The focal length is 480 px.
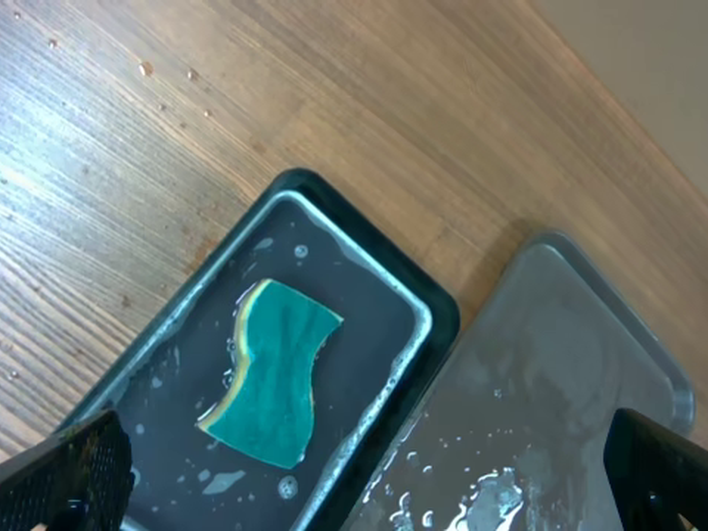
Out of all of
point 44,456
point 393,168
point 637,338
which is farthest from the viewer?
point 637,338

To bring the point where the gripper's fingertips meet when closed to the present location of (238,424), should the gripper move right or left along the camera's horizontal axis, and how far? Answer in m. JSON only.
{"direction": "left", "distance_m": 0.079}

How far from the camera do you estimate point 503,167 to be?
0.47 meters

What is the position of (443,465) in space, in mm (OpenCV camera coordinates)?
(76, 170, 404)

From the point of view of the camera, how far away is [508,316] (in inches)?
17.68

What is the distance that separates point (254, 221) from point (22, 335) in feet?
0.54

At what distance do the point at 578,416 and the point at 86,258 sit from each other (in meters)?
0.46

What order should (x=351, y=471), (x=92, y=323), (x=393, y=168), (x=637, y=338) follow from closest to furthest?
(x=92, y=323) < (x=351, y=471) < (x=393, y=168) < (x=637, y=338)

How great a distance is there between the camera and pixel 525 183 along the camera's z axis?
482 millimetres

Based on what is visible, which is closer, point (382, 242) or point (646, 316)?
point (382, 242)

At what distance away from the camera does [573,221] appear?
19.73 inches

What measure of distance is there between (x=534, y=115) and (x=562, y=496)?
38.2 cm

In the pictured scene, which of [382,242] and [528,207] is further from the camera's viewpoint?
[528,207]

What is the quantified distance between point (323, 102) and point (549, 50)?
284mm

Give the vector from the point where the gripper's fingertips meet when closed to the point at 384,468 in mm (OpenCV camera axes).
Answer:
(23, 129, 287)

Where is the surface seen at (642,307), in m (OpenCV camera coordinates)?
(0.324, 0.047, 0.525)

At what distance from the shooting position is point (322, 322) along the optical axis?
34.9 cm

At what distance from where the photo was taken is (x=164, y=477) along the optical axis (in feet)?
1.05

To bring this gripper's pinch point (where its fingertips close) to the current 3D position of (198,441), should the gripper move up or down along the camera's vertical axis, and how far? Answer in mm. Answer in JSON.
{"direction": "down", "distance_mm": 87}

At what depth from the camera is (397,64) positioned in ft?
1.45

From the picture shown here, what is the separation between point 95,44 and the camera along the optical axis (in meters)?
0.34

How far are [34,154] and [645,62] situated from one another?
1.889ft

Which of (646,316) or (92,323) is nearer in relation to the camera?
(92,323)

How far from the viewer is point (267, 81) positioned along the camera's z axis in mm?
390

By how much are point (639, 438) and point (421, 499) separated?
35.1cm

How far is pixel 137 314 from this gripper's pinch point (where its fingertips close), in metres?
0.28

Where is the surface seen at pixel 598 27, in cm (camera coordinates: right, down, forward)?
(26.2, -25.5, 50.1)
